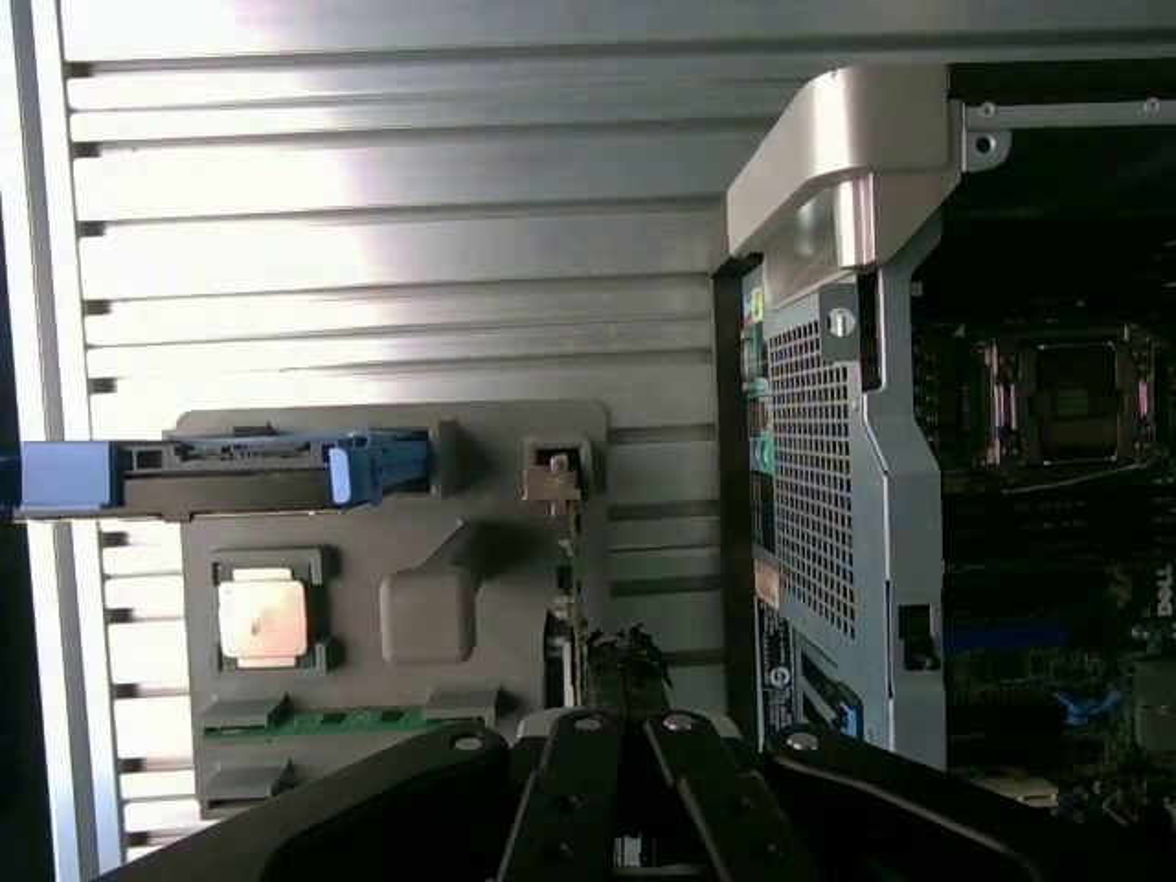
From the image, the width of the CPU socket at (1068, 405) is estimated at 8.8 cm.
